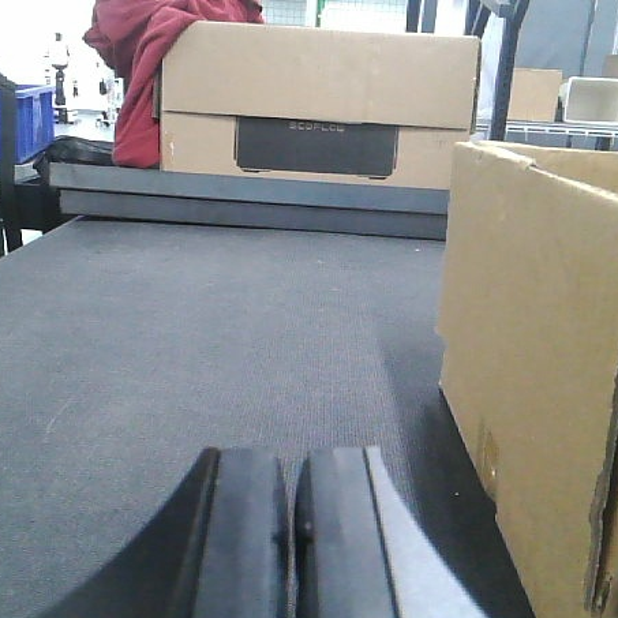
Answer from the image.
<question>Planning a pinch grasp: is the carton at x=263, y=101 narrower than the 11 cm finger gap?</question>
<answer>No.</answer>
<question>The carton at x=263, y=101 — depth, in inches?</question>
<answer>About 38.4 in.</answer>
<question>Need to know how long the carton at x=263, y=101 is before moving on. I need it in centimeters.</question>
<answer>About 45.7 cm.</answer>
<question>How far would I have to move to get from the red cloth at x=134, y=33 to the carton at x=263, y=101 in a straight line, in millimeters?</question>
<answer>About 222 mm.</answer>
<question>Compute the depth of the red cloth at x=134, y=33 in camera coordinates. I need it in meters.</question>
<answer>About 1.003 m.</answer>
